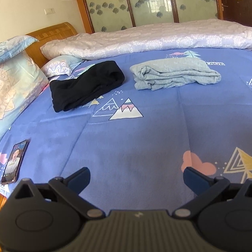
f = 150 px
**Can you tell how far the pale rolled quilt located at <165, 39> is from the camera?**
771 millimetres.

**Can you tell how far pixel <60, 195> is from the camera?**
71 millimetres.

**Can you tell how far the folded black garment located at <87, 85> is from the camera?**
476 millimetres.

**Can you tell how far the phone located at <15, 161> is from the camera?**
340 millimetres.

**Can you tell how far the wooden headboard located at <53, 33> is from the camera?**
1206 millimetres.

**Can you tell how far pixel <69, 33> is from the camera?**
1420 millimetres.

